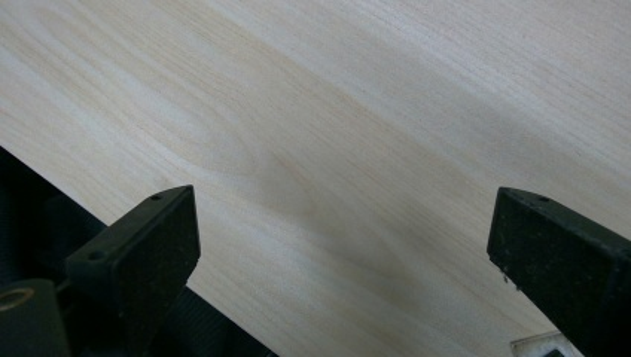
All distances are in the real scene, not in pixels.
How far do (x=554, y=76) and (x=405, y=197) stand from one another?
7.1 cm

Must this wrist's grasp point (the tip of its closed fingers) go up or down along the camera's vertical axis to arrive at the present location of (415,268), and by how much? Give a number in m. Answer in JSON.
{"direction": "down", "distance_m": 0.030}

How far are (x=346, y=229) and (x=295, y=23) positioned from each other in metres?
0.088

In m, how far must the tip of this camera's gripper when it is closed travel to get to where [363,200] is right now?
0.024

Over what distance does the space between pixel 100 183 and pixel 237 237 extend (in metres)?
0.071

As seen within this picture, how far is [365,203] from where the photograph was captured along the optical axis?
0.437ft

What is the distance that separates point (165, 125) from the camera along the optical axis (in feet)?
0.472

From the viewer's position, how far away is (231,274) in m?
0.144

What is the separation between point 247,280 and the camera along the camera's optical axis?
0.143 m

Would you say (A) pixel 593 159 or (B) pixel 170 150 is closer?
(A) pixel 593 159

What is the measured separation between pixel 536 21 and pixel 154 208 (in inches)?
5.66

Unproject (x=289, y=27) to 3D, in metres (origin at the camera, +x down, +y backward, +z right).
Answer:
(-0.062, -0.133, -0.011)

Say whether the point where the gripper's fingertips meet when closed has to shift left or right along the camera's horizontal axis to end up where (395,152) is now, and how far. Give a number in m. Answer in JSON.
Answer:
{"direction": "right", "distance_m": 0.023}

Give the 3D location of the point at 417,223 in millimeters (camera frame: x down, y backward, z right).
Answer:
(19, -131, 41)

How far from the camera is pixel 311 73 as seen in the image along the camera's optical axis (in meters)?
0.133

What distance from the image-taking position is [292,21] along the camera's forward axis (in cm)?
13.3

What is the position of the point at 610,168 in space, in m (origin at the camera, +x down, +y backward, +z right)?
(-0.003, -0.119, 0.110)

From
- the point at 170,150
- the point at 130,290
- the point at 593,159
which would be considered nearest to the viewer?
the point at 130,290

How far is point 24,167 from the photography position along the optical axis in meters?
0.191

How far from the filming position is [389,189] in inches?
5.18

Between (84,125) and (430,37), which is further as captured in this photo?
(84,125)

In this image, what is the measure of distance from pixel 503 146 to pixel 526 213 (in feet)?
0.176

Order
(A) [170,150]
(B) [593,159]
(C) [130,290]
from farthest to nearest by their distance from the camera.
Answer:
1. (A) [170,150]
2. (B) [593,159]
3. (C) [130,290]

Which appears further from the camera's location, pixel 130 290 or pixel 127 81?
pixel 127 81

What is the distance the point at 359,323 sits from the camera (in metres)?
0.137

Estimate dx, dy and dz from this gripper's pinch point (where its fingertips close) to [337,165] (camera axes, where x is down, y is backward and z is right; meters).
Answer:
(-0.012, -0.022, 0.000)

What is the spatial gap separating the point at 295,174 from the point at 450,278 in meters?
0.076
